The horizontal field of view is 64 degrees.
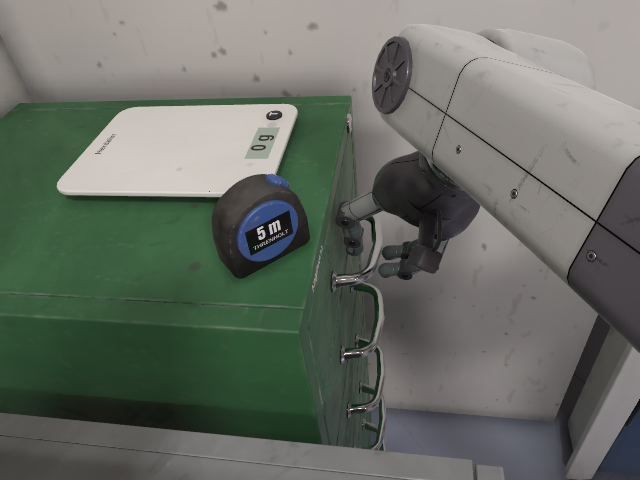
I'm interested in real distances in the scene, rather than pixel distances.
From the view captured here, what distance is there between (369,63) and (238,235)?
1.140 ft

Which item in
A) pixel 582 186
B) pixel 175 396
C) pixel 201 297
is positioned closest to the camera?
pixel 582 186

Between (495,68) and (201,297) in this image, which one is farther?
(201,297)

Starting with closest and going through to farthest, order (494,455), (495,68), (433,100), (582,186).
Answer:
(582,186) < (495,68) < (433,100) < (494,455)

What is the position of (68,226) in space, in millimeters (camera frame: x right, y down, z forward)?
(-236, -13, 477)

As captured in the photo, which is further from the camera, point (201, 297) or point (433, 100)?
point (201, 297)

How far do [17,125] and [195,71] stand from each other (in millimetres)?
235

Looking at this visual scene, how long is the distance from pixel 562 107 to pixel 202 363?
0.317m

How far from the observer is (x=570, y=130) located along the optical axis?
0.621ft

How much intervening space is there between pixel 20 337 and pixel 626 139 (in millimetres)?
444

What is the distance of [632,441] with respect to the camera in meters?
0.909

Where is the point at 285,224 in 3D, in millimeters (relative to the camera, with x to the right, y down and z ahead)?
(-27, -12, 393)

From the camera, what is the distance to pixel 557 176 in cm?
19.4

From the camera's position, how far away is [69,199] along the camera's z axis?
51.1 centimetres

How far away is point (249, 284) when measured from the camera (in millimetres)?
398

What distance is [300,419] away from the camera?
1.452ft

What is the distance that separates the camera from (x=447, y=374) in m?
1.033

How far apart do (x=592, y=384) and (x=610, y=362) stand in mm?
102

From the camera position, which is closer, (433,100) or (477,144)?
(477,144)

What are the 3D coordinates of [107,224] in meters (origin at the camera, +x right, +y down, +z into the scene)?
(-0.198, -0.014, 0.474)

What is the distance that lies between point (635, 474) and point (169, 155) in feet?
3.434

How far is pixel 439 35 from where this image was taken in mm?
283

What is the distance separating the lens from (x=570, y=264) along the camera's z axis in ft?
0.613
